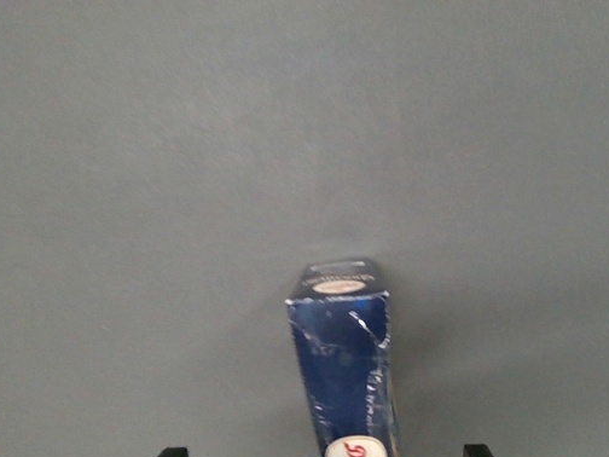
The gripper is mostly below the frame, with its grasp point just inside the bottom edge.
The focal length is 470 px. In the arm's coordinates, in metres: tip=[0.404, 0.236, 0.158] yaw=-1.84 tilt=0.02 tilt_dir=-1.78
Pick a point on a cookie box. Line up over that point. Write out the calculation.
Cookie box: at (352, 446)
Where the gripper would land: (326, 411)
Offset right in the picture: about 0.011 m
Offset up in the picture: about -0.016 m
Picture right, in the arm's axes = (cos(yaw), sin(yaw)) = (cos(-1.84), sin(-1.84)) = (-0.266, -0.964)
Picture up, in the arm's axes = (-sin(yaw), cos(yaw)) = (0.964, -0.266)
Move = offset right * picture right + offset up * picture up = 0.011 * (-0.266, -0.964) + (-0.016) * (0.964, -0.266) = (-0.018, -0.006) m
Target = tip + move = (0.404, 0.236) + (-0.018, -0.006) = (0.386, 0.230) m
Distance to move = sqrt((-0.018)^2 + (-0.006)^2) = 0.019 m
Lined up already (within 0.02 m)? 0.019 < 0.02, so yes
